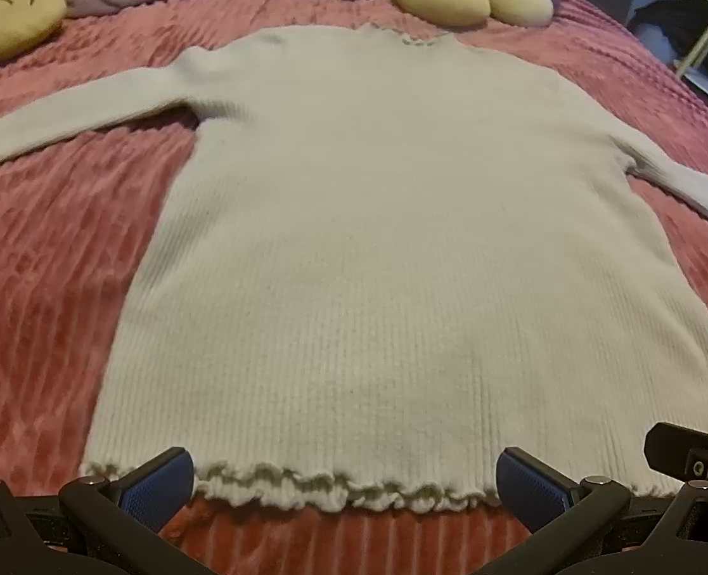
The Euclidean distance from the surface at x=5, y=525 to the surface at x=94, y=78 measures 49.7 cm.
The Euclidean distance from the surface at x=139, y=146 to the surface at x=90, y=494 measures 33.3 cm.
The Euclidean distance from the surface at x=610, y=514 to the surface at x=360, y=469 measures 13.7 cm.
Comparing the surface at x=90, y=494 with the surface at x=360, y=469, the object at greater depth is the surface at x=360, y=469.
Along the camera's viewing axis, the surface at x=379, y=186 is 31.9 cm out.
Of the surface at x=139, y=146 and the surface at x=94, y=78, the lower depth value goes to the surface at x=139, y=146.
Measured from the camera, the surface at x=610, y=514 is 7.6 cm away.
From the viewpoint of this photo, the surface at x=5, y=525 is 6.3 cm away.
